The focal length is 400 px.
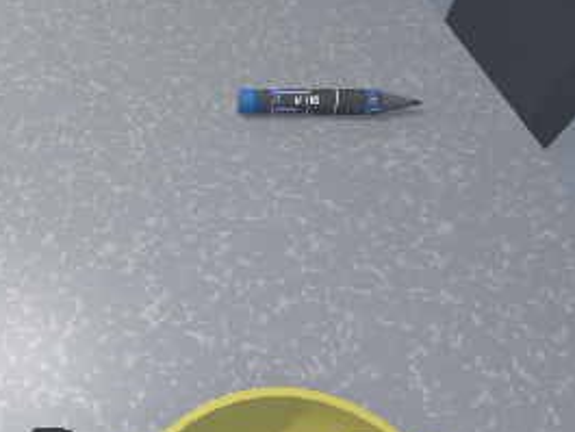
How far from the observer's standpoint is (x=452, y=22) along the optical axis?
1.62m

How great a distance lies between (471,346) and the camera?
0.632ft

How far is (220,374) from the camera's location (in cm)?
16.5

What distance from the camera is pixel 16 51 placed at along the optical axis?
0.939ft

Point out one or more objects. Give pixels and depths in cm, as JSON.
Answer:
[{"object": "marker", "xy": [320, 100], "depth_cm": 26.7}]

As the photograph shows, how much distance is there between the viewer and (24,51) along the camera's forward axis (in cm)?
28.7

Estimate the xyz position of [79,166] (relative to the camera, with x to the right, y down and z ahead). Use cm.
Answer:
(-12.6, -2.9, 22.8)

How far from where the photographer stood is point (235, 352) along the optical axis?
0.565 feet

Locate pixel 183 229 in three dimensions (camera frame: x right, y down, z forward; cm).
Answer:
(-5.8, 0.8, 21.0)

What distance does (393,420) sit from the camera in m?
0.17

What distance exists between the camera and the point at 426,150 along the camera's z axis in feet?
0.88
